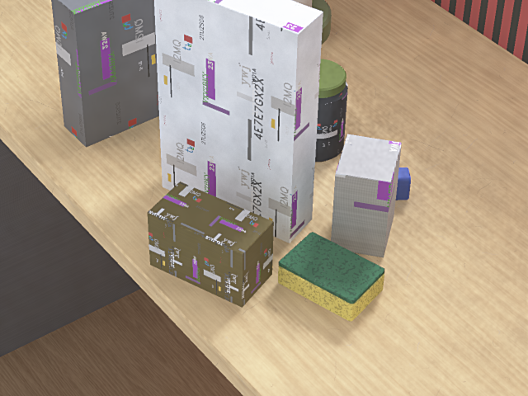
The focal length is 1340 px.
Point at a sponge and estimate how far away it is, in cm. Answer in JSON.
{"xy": [331, 275], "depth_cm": 154.3}
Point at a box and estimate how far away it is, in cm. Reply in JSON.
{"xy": [241, 103], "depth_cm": 154.3}
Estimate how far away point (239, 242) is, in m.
1.509
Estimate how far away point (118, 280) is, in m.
2.598
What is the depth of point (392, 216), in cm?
164.6
